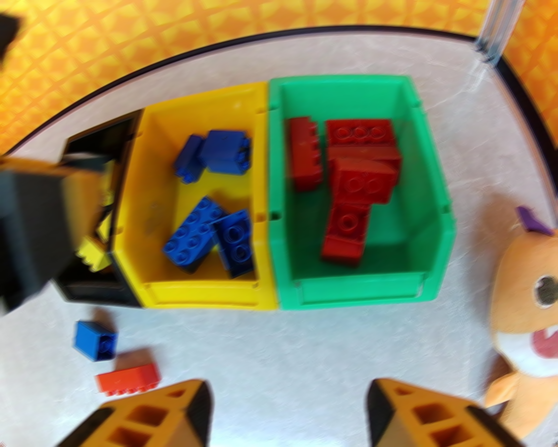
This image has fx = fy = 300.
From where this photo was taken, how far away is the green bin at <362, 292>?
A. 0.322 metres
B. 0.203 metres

B

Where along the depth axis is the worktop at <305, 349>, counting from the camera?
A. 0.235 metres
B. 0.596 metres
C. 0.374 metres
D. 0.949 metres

A

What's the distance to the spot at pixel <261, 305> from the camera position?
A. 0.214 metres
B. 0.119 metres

A

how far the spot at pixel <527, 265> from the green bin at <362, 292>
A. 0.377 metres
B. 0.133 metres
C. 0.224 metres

B

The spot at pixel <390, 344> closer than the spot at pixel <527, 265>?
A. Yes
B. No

B

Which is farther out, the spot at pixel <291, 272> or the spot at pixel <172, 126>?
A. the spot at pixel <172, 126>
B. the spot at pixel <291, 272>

A

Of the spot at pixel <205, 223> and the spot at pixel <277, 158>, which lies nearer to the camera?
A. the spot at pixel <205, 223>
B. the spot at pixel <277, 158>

B

